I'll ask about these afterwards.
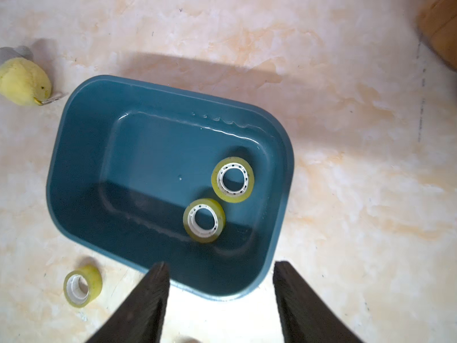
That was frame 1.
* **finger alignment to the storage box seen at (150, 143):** Left: 92 millimetres / up: 2 millimetres.
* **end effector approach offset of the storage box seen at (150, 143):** 184 millimetres.
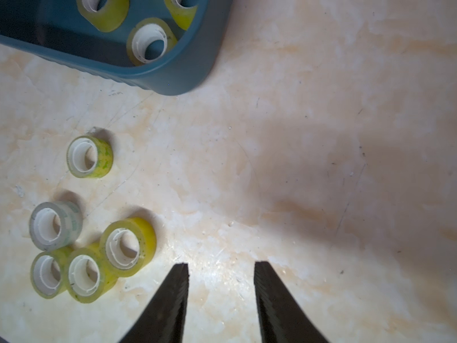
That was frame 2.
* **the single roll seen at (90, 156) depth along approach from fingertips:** 130 millimetres.
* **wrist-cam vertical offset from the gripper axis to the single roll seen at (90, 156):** Up: 6 millimetres.
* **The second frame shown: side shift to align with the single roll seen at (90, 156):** Left: 141 millimetres.
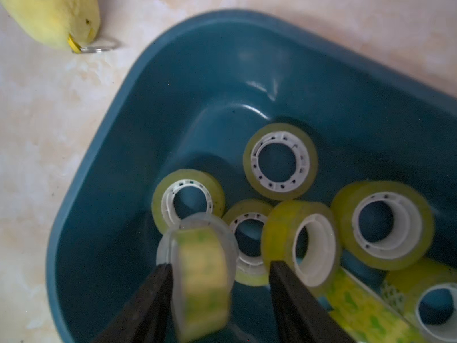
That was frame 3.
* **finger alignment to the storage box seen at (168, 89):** Left: 29 millimetres / up: 77 millimetres.
